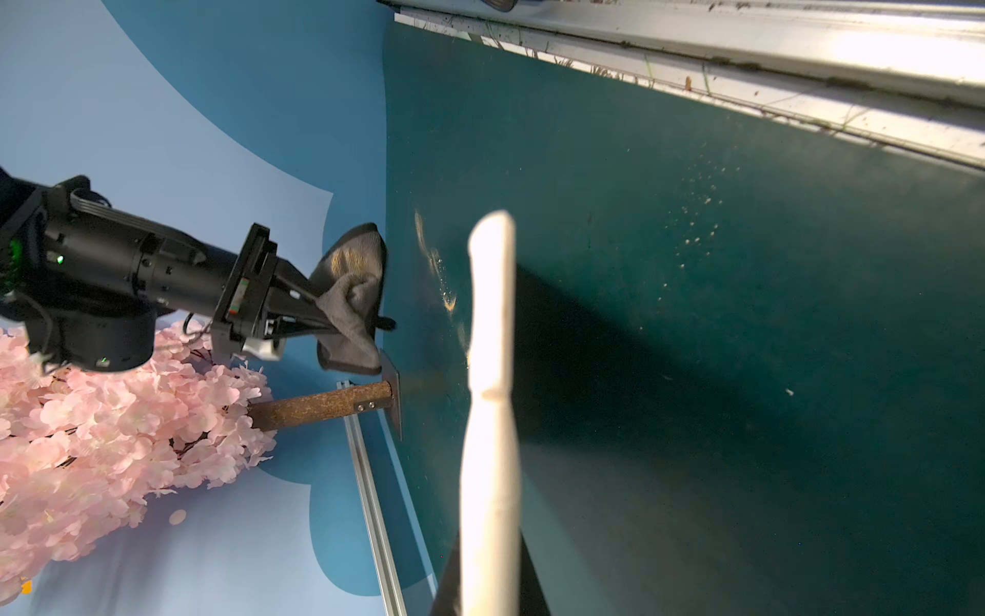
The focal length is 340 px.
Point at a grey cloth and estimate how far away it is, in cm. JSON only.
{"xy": [347, 276], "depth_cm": 31.8}
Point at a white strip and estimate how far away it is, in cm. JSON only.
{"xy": [826, 106], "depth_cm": 10.6}
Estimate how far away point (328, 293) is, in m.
0.317
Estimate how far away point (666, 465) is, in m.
0.172
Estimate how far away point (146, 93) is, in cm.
41.6
